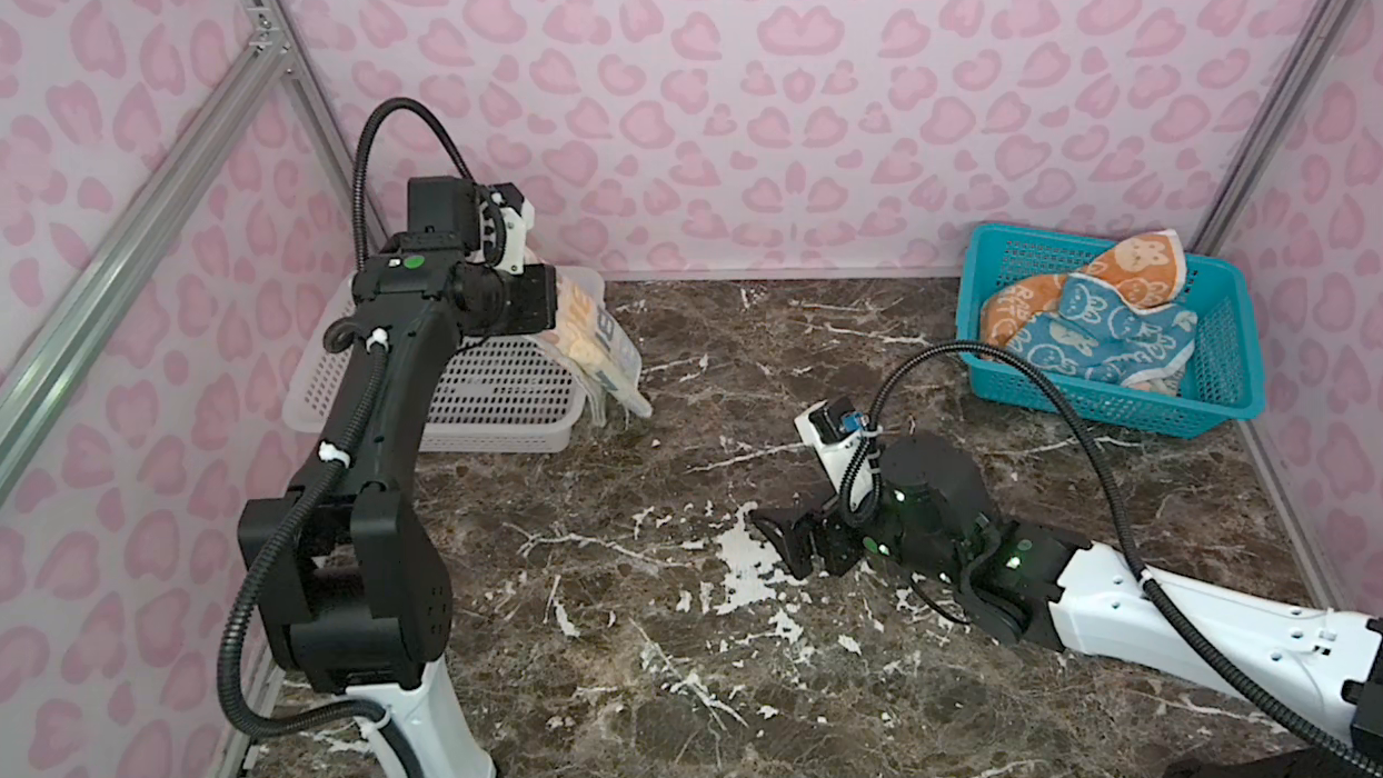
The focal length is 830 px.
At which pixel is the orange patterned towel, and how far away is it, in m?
(1142, 270), 1.091 m
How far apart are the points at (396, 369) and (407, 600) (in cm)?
15.6
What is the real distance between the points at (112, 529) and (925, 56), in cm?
96.6
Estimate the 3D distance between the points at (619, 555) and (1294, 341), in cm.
88.2
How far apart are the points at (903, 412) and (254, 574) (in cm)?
78.9
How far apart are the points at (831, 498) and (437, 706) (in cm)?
33.6
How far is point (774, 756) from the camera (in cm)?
81.4
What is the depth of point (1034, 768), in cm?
80.7
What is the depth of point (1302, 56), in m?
0.976
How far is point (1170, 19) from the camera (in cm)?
97.4
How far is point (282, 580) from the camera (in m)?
0.484
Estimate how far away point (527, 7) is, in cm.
95.5
